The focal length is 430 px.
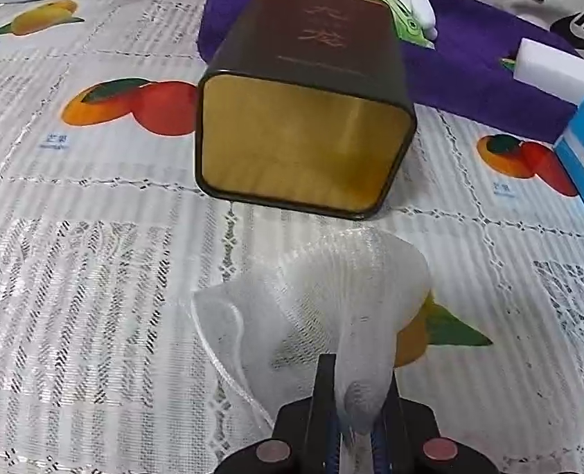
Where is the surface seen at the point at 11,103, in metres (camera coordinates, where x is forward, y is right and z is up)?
(0.209, -0.173, 0.082)

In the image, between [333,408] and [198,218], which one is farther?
[198,218]

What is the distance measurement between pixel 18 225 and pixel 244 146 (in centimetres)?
10.5

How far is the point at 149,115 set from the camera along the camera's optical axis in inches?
8.43

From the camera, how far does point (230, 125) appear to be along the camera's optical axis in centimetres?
15.6

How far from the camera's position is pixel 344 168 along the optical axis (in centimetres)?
16.7

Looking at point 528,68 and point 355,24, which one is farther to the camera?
point 528,68

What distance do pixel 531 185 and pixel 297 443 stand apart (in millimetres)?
224

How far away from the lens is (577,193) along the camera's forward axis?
240 mm

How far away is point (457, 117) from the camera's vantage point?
26.4cm

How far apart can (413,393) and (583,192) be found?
0.647 feet

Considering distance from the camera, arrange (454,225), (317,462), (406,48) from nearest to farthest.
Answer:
(317,462), (454,225), (406,48)

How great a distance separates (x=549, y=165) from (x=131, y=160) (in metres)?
0.26

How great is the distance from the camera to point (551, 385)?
14.4 cm

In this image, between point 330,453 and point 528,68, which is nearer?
point 330,453

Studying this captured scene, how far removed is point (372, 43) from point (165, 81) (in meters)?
0.13

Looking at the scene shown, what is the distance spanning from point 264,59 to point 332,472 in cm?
13.3

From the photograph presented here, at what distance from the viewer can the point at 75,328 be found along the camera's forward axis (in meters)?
0.13

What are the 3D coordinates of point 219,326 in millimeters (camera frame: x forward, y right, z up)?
(140, -25, -30)

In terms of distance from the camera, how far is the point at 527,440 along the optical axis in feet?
0.42

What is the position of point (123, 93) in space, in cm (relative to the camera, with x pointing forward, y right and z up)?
(22.4, -9.9, 8.3)

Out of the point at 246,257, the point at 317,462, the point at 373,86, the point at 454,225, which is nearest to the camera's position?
the point at 317,462

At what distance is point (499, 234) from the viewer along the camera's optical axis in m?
0.20
